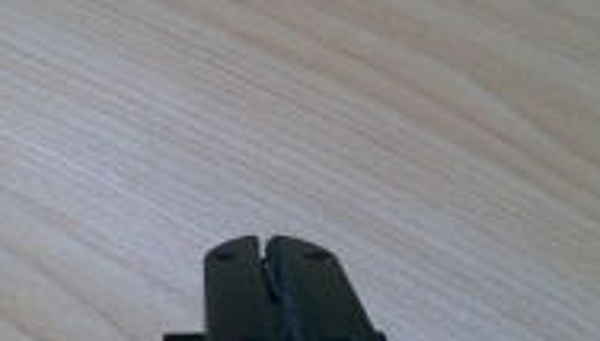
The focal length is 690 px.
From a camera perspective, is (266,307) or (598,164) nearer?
(266,307)

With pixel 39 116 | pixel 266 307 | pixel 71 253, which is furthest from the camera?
pixel 39 116

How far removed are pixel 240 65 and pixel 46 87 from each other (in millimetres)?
53

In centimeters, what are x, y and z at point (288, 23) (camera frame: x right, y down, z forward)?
(-0.4, -4.1, 20.3)

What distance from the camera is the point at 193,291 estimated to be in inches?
5.99

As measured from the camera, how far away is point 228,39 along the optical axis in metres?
0.20

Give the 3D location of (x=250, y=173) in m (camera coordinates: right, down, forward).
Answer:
(-0.013, 0.001, 0.172)

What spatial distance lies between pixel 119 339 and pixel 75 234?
29 mm

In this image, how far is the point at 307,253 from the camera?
0.10m

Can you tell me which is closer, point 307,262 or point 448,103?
point 307,262

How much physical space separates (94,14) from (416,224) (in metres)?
0.11

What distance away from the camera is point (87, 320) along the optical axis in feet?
0.48

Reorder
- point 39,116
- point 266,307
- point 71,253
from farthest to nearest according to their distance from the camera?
point 39,116
point 71,253
point 266,307

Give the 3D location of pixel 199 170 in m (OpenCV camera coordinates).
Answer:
(-0.025, 0.000, 0.171)

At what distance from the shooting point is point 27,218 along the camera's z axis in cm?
15.8

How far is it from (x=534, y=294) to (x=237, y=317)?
0.323ft

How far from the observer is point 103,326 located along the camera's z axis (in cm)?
14.5

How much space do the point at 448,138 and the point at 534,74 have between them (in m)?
0.03

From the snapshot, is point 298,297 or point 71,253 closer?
point 298,297

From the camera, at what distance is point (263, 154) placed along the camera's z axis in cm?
17.6

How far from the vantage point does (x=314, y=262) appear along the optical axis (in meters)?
0.10

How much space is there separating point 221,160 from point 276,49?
0.133ft

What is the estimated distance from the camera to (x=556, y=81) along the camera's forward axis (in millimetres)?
199
